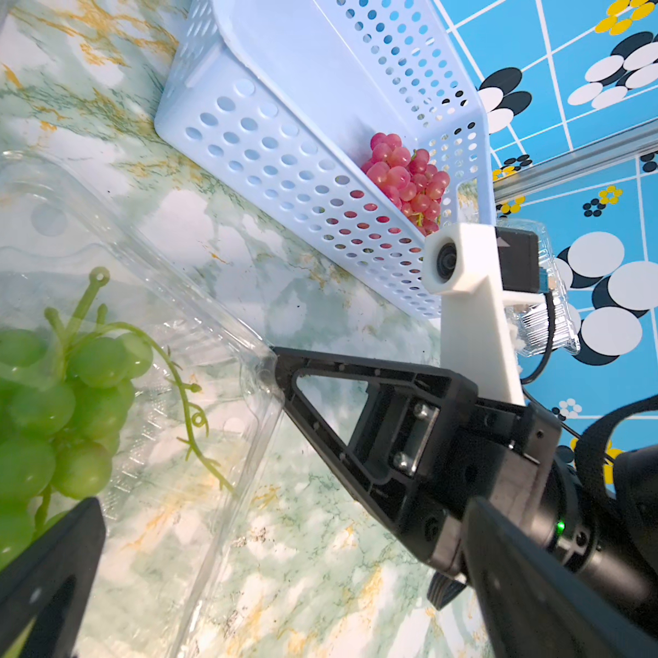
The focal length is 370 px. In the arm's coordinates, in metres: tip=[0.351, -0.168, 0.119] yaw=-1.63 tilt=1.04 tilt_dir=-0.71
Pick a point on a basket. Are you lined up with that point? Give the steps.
Basket: pixel (281, 94)
Where the gripper would land if lowered vertically: (107, 478)
Offset right in the image ≈ 0.022 m
Offset up in the image ≈ 0.155 m
Image right, in the arm's axes = (cos(yaw), sin(yaw)) = (cos(-1.63), sin(-1.63)) = (-0.059, -0.998)
Image up, in the arm's axes = (-sin(yaw), cos(yaw)) = (0.998, -0.059)
Move = offset right × image right + offset up × image up = 0.022 × (-0.059, -0.998) + 0.155 × (0.998, -0.059) = (0.153, -0.031) m
Target = tip + move = (0.351, -0.168) + (0.153, -0.031) = (0.504, -0.199) m
Distance to move = √(0.153² + (-0.031)²) = 0.156 m
Lined up (within 0.02 m)? 0.156 ≥ 0.02, so no
